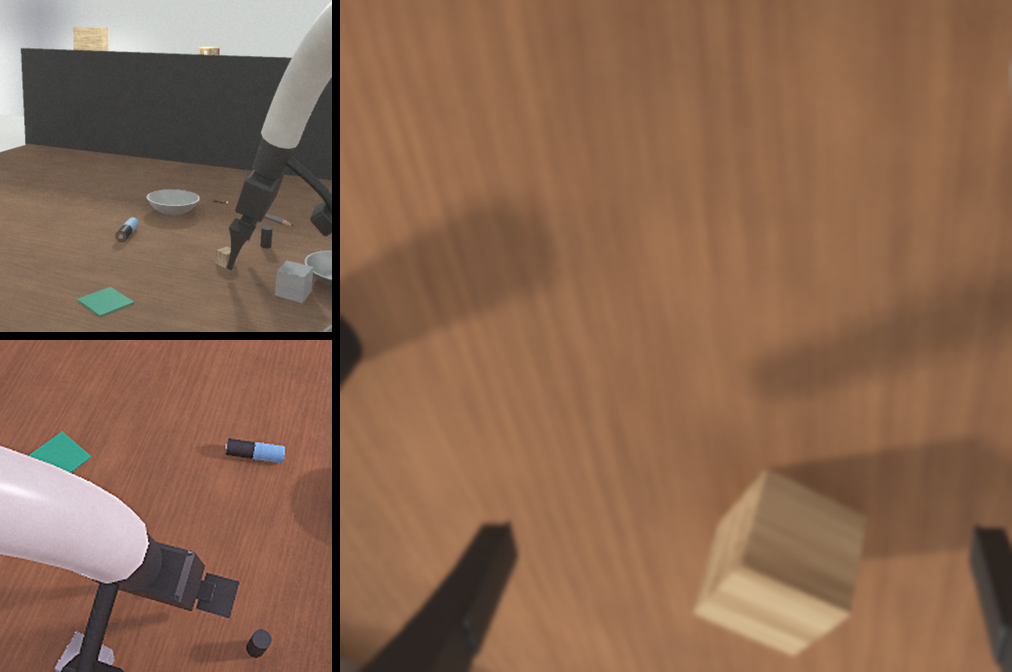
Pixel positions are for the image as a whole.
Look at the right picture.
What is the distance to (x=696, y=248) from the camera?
0.415 feet

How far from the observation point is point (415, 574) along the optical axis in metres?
0.234

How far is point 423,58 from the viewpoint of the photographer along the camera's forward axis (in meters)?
0.117

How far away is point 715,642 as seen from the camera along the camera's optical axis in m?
0.209

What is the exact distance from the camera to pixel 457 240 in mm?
139

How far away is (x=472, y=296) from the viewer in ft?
0.484

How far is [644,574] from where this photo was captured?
0.195 metres

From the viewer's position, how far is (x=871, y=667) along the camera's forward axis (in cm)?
19.7

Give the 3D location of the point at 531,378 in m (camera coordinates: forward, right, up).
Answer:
(0.158, -0.028, -0.008)

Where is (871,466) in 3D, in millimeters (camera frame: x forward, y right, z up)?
(147, 36, -24)

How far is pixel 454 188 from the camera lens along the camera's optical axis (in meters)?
0.132
